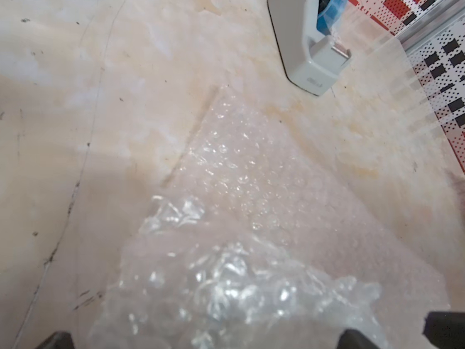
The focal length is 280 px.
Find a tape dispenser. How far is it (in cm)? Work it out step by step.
Location: (309, 27)
Edges: (274, 37), (339, 21)
Size in pixels = √((339 − 274)² + (37 − 21)²) = 67 px
True size ≈ 6.2 cm
Distance from the camera = focal length × true size / size in pixels = 280 × 6.2 / 67 = 25.9 cm
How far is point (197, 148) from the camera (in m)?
0.17
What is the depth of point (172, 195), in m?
0.15
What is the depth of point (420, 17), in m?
0.58
